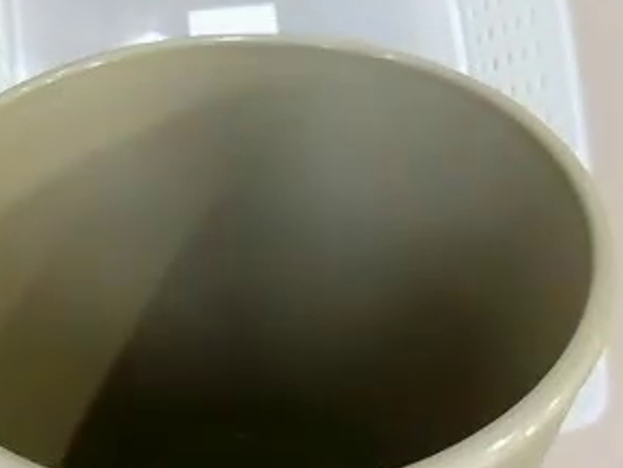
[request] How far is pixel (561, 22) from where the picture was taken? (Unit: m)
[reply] 0.247 m
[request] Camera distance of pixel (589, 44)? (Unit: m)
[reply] 0.334 m
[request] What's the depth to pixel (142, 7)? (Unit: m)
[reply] 0.309 m
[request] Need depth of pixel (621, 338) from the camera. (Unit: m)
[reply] 0.335 m
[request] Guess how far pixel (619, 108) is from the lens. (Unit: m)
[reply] 0.336 m
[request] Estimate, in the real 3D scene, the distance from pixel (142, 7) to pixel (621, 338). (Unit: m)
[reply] 0.254 m
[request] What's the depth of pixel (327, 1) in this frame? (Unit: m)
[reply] 0.319 m
